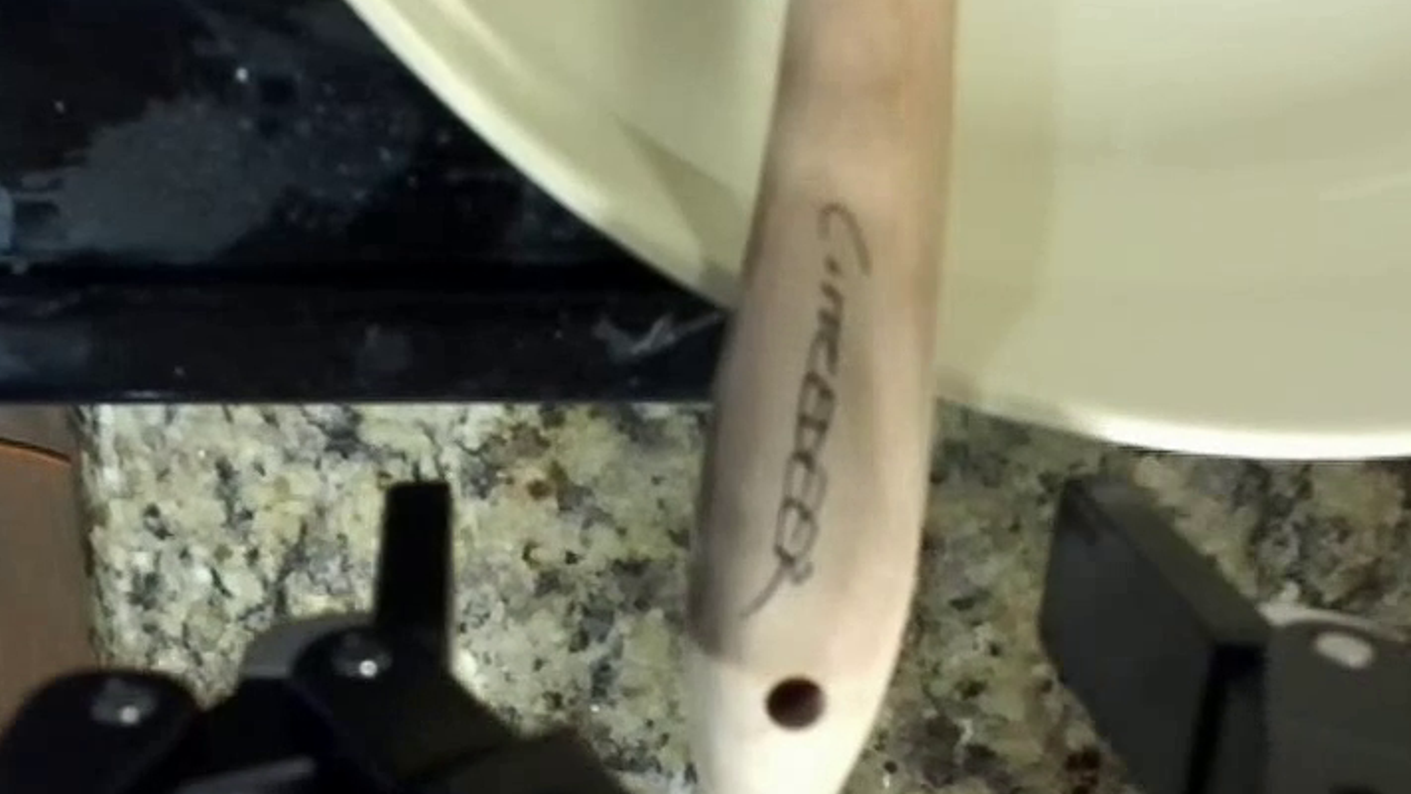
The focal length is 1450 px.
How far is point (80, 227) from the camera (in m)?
0.226
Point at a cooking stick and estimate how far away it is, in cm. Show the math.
Pixel: (822, 386)
Edge pixels: (746, 262), (939, 285)
Size in the image = √((939 - 746)² + (285 - 262)²) = 194 px
Real size ≈ 1.9 cm
Depth = focal length × real size / size in the image = 1450 × 1.9 / 194 = 14.2 cm
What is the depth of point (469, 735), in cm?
11.0
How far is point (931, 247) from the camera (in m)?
0.144
